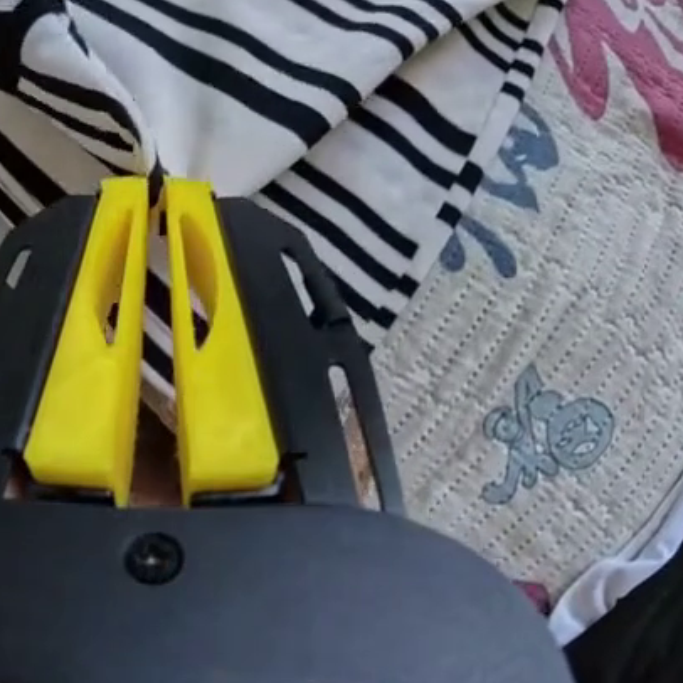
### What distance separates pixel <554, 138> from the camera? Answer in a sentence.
I'd say 40.3 cm.

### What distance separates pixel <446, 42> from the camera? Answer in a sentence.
I'd say 36.6 cm.

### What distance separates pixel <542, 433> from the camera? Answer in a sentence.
I'd say 40.7 cm.

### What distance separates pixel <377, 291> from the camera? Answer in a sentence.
I'd say 37.5 cm.

